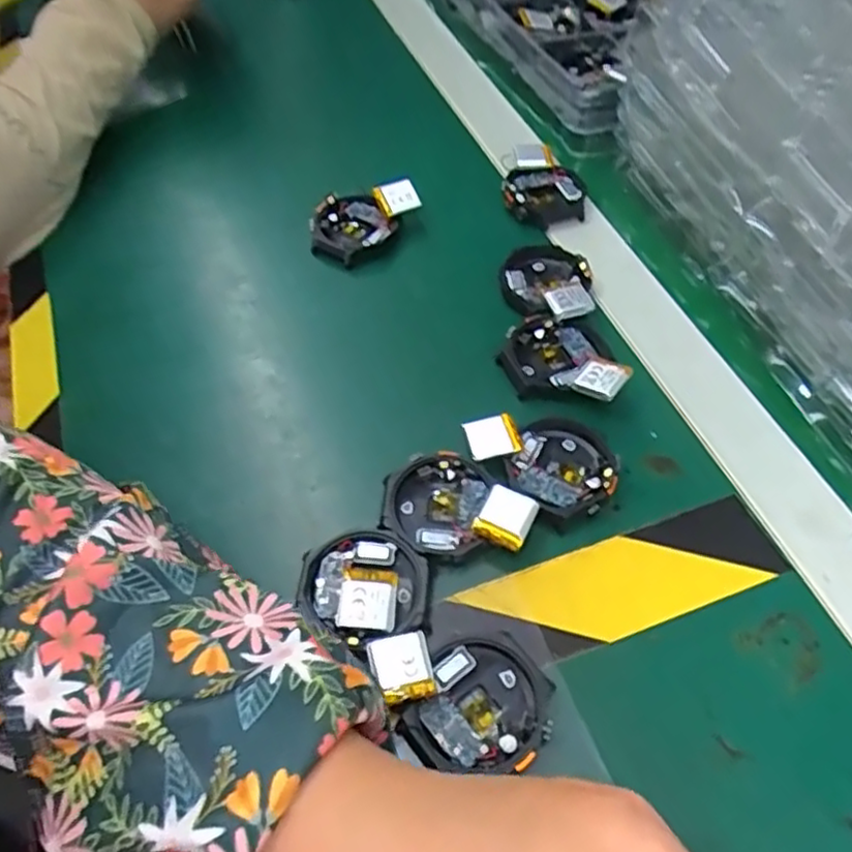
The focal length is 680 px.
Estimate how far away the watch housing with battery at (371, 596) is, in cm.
27.1
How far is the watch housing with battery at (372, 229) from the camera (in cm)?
40.2
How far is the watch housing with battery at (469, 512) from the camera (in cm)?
29.3
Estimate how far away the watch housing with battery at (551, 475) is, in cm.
30.8
